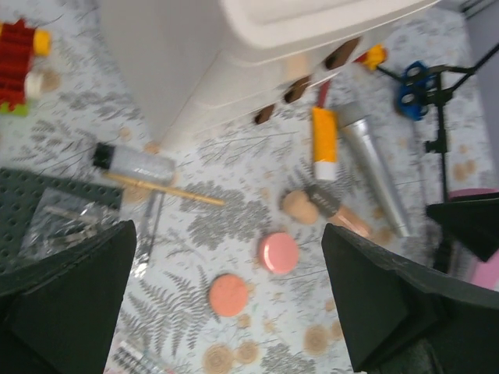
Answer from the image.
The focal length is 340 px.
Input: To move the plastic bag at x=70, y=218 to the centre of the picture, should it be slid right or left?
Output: right
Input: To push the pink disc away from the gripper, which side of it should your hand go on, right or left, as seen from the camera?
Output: left
